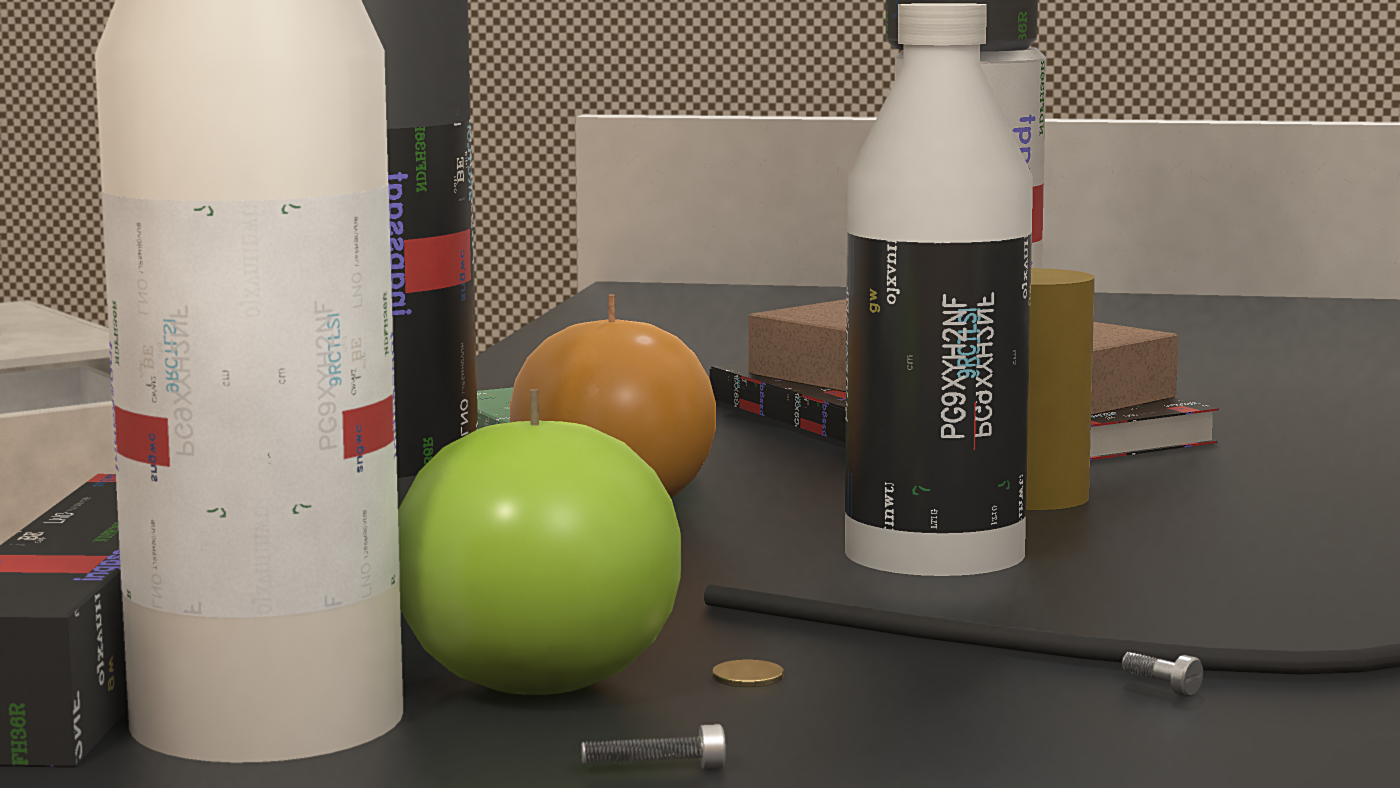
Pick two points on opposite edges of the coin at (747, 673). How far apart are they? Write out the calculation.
True size: about 2.1 cm
Opposite edges: (712, 673), (783, 673)
Size in pixels = 783 - 712 = 71 px
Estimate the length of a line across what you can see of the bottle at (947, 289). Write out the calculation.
True size: about 6.2 cm
Opposite edges: (847, 288), (1030, 290)
Size in pixels = sqrt((1030 - 847)^2 + (290 - 288)^2) = 183 px
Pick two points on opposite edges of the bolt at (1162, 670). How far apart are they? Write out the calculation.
True size: about 2.3 cm
Opposite edges: (1122, 661), (1201, 679)
Size in pixels = sqrt((1201 - 1122)^2 + (679 - 661)^2) = 81 px
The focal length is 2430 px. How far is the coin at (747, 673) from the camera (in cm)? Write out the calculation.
Distance from the camera = focal length * true size / size in pixels = 2430 * 2.1 / 71 = 71.9 cm
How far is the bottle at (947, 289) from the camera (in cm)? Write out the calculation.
Distance from the camera = focal length * true size / size in pixels = 2430 * 6.2 / 183 = 82.3 cm
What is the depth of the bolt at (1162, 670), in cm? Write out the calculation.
Distance from the camera = focal length * true size / size in pixels = 2430 * 2.3 / 81 = 69.0 cm
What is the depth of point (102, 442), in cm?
183.8
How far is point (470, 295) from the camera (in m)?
0.82
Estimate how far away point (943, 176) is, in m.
0.81
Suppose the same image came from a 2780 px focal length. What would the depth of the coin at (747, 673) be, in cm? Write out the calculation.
Distance from the camera = focal length * true size / size in pixels = 2780 * 2.1 / 71 = 82.2 cm
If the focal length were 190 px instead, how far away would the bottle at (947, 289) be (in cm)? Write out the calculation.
Distance from the camera = focal length * true size / size in pixels = 190 * 6.2 / 183 = 6.4 cm
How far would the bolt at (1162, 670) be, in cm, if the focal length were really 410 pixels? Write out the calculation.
Distance from the camera = focal length * true size / size in pixels = 410 * 2.3 / 81 = 11.6 cm
